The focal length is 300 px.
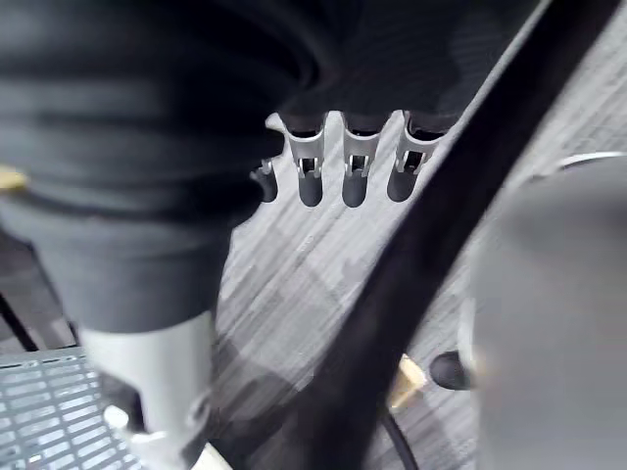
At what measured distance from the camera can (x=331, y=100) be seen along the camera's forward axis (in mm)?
95

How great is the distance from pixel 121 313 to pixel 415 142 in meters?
0.177

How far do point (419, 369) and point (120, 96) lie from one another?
65.1cm

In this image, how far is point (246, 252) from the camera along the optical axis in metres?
0.770

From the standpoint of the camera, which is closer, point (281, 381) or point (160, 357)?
point (160, 357)

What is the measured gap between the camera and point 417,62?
8.4 centimetres

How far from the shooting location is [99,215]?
7.3cm

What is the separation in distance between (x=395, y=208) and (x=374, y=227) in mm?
58

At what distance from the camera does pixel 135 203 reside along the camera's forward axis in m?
0.072

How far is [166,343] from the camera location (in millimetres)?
137

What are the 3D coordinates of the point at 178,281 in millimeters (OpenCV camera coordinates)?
(-51, 14, 118)

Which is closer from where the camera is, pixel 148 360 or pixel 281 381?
pixel 148 360

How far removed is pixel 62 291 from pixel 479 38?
135 millimetres

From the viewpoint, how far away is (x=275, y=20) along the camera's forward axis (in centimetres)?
6.2

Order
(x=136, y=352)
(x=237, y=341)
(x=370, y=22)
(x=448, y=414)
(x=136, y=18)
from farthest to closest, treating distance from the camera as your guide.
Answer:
1. (x=237, y=341)
2. (x=448, y=414)
3. (x=136, y=352)
4. (x=370, y=22)
5. (x=136, y=18)

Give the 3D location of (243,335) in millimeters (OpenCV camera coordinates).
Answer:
(-160, 230, 764)

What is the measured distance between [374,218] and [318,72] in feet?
1.887

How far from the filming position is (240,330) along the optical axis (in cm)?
76.8

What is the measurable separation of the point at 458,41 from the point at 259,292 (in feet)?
2.302

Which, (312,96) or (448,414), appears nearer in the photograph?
(312,96)

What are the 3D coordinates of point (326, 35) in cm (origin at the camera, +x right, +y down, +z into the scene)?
(0.5, -4.9, 6.9)

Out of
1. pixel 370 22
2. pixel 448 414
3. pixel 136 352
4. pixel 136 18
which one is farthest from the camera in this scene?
pixel 448 414

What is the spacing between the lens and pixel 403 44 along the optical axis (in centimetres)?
7.8
